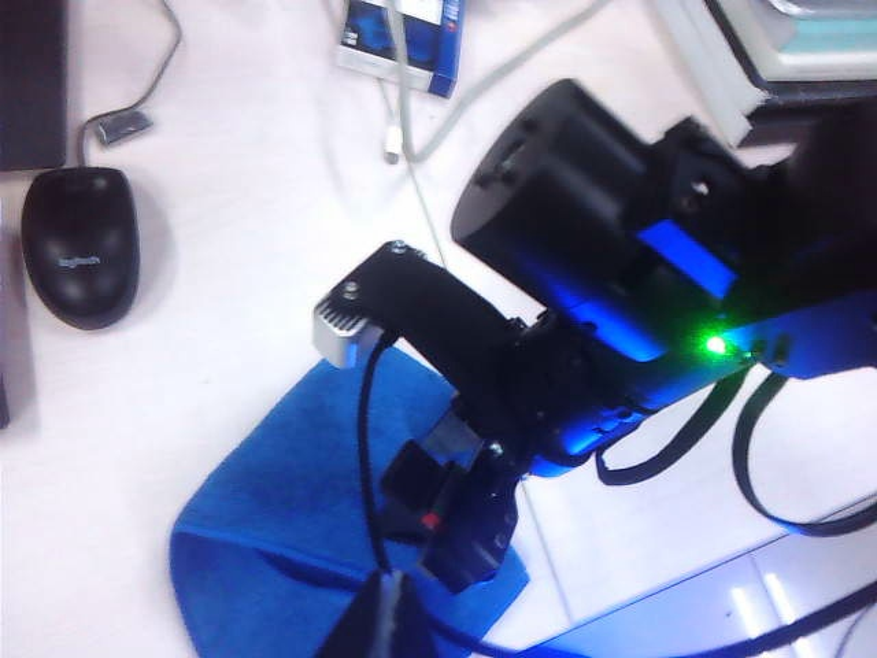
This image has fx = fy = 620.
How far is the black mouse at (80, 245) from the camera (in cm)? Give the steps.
Physical span ≈ 10.4 cm
Opposite edges: (80, 167), (80, 328)
Span in the image = 328 - 167 = 161 px
Depth = focal length × physical span / span in the image = 620 × 10.4 / 161 = 40.0 cm
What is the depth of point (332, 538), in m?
0.355
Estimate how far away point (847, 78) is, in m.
0.607
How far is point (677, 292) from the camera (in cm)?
19.0
